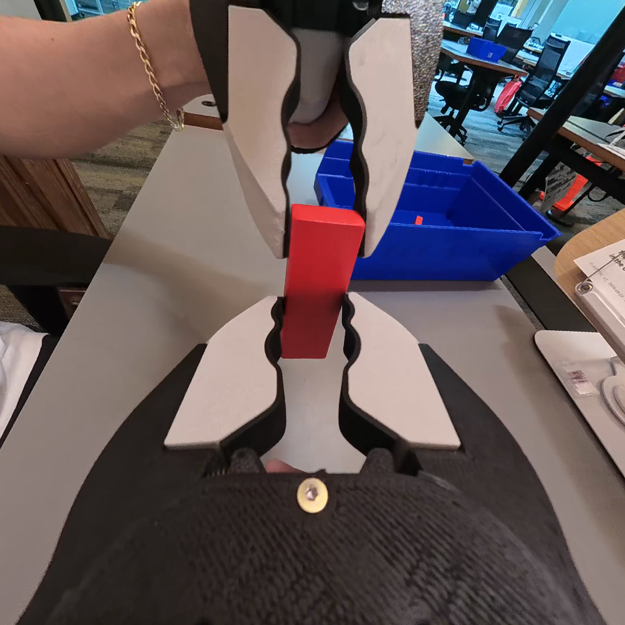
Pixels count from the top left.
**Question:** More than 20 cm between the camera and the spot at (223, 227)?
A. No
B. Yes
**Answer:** B.

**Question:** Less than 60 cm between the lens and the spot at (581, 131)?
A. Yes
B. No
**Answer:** B.

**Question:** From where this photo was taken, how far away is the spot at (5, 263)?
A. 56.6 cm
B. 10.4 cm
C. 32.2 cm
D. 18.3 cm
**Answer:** C.

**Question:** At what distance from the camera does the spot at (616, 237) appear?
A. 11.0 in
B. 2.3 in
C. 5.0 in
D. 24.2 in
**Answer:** A.

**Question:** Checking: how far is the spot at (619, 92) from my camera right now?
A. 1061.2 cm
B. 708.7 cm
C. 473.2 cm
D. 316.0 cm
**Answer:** D.

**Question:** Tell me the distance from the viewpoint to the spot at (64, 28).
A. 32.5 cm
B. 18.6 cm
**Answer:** B.

